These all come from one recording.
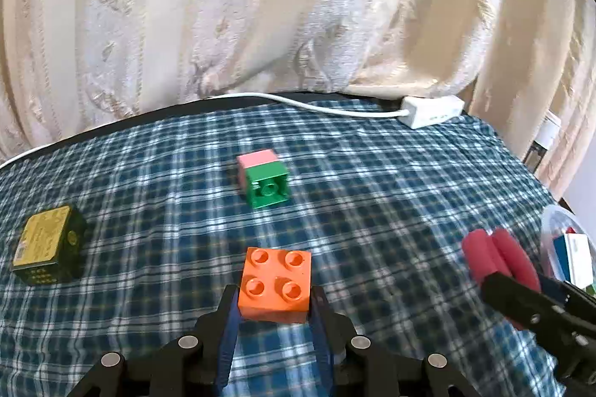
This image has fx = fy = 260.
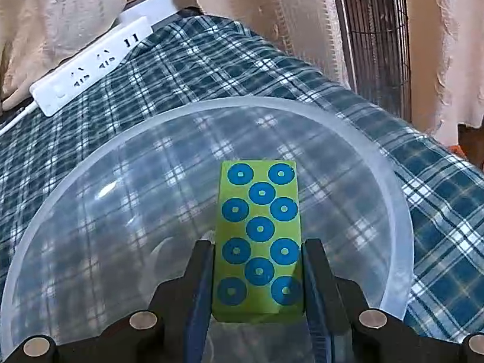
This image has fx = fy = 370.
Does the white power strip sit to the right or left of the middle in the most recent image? Left
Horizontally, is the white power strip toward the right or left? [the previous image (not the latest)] Right
